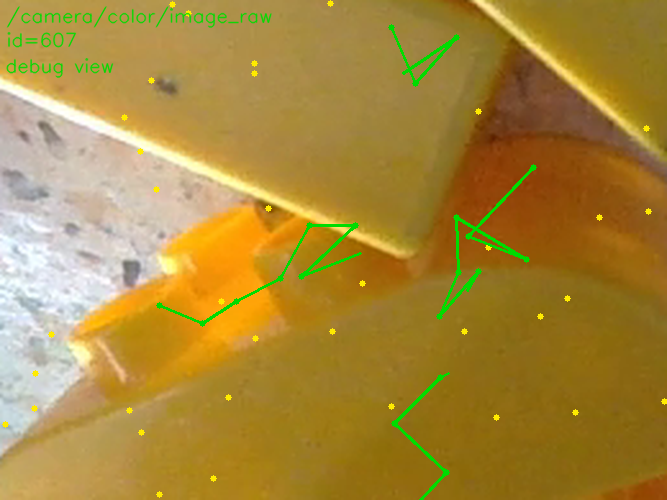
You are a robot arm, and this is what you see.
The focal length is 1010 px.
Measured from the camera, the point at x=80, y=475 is seven centimetres away.
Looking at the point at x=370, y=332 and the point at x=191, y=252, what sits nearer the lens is the point at x=370, y=332.
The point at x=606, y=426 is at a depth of six centimetres.
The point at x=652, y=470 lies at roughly six centimetres from the camera.
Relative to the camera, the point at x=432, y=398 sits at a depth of seven centimetres.
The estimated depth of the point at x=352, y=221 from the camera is six centimetres.
